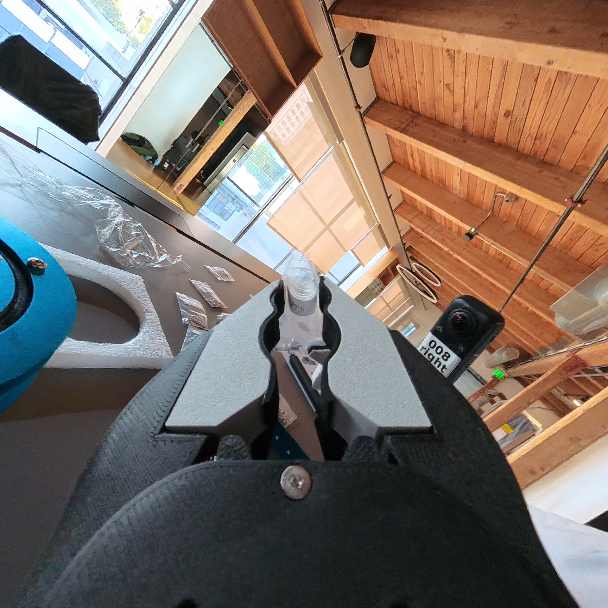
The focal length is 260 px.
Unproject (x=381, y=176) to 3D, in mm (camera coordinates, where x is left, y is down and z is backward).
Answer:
(-1311, -2153, -4320)

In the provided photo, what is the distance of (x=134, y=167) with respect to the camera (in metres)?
2.725

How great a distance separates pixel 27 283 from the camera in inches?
4.26

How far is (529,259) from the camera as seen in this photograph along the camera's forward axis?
329.9cm

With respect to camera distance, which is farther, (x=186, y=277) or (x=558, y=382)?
(x=558, y=382)

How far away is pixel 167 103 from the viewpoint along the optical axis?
262.9 centimetres

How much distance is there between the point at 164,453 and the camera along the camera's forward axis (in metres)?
0.059

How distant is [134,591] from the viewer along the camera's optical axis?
1.50 inches

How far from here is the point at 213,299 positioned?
1.299 ft

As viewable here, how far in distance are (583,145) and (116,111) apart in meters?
4.140

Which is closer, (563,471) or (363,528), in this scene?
(363,528)

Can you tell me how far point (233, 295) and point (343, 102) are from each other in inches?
157.81

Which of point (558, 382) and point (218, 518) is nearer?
point (218, 518)

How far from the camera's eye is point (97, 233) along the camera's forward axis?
298 millimetres

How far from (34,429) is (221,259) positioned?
0.485 meters

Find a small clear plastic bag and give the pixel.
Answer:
(301, 297)

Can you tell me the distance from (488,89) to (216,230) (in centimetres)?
367.7

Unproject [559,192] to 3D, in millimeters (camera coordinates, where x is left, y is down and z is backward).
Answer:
(-2321, -1016, -2316)
